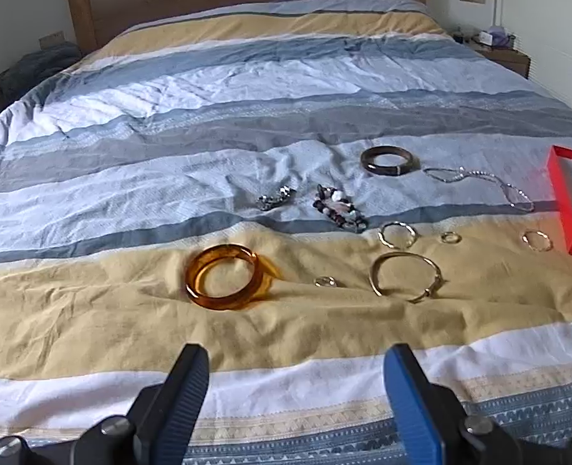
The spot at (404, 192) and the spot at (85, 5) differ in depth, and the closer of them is the spot at (404, 192).
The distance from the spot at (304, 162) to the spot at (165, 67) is 84.2 cm.
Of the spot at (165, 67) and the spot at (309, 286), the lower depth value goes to the spot at (309, 286).
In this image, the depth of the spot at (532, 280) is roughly 32.1 cm.
